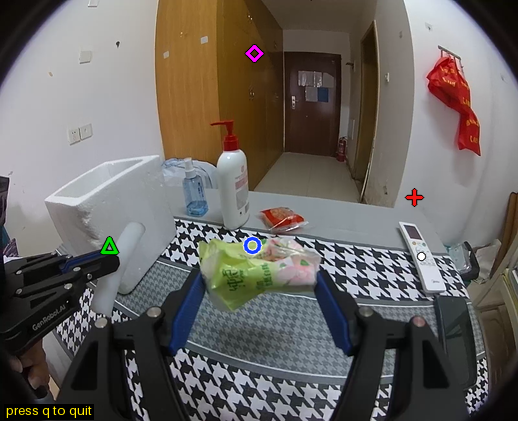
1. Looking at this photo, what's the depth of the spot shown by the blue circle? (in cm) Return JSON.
{"value_cm": 11.8}
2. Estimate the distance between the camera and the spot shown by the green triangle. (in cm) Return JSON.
{"value_cm": 20.4}
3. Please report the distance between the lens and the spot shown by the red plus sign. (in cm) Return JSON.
{"value_cm": 102.1}
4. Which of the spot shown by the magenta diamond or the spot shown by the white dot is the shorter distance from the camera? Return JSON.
{"value": "spot shown by the white dot"}
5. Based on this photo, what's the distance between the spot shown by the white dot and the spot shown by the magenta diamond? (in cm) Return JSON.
{"value_cm": 225.9}
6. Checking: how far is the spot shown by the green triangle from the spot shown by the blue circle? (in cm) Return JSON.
{"value_cm": 21.1}
